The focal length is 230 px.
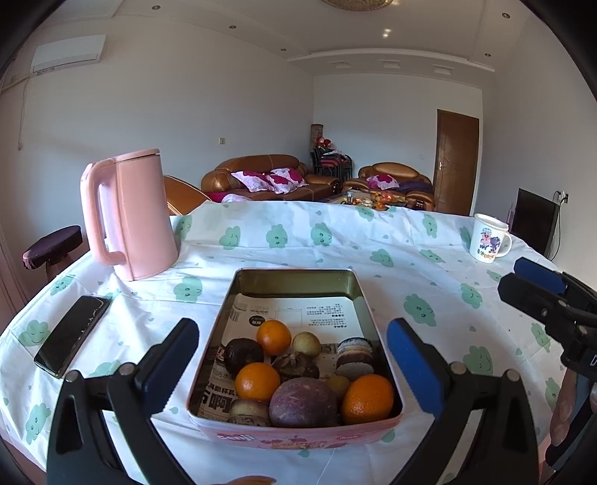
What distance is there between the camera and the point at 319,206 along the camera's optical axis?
50.4cm

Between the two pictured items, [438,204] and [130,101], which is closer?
[130,101]

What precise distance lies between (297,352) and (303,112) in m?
4.820

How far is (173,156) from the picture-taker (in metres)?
2.158

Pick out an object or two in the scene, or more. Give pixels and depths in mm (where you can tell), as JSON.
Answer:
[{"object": "black phone", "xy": [73, 334]}, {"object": "dark round fruit", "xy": [243, 354], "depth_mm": 181}, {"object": "large purple fruit", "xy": [303, 402], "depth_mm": 122}, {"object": "pink tin", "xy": [299, 435], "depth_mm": 108}, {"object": "pink kettle", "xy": [129, 215], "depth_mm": 294}]

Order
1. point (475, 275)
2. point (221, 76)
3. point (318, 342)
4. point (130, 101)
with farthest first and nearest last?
point (221, 76)
point (130, 101)
point (475, 275)
point (318, 342)

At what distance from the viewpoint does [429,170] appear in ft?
11.522

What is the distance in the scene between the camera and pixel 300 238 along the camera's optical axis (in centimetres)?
47.3

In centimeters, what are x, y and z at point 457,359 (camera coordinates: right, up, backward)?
(18.8, -11.8, -18.8)

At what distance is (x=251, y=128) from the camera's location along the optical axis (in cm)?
303.1

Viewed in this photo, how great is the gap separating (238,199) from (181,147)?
1445mm

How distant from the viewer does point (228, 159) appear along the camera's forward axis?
2844 mm

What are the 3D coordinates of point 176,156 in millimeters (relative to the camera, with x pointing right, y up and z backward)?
(-1319, 1134, -2192)

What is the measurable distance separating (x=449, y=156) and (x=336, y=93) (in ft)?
8.566

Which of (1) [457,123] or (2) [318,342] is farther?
(1) [457,123]

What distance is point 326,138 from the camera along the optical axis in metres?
4.355

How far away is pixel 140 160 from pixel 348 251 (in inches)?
16.20

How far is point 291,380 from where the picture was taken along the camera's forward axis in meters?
0.142
